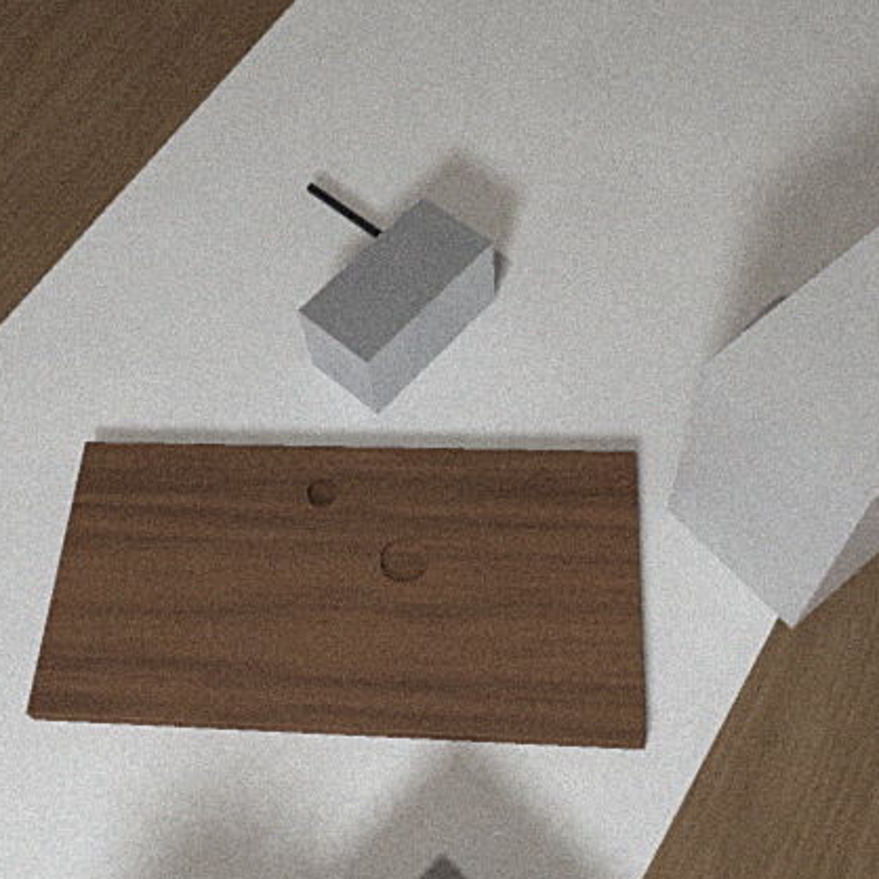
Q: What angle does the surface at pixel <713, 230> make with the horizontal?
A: About 0°.
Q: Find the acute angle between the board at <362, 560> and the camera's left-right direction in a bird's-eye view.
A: About 3°.
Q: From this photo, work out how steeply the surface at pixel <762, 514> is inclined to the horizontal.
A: About 90°.
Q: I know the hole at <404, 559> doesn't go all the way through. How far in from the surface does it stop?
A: About 3 mm.
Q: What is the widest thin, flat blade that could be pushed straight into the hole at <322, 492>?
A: About 12 mm.
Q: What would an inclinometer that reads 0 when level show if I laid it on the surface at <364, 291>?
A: About 0°.
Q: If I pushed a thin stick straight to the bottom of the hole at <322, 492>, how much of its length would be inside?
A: About 5 mm.
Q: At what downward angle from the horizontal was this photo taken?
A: About 62°.
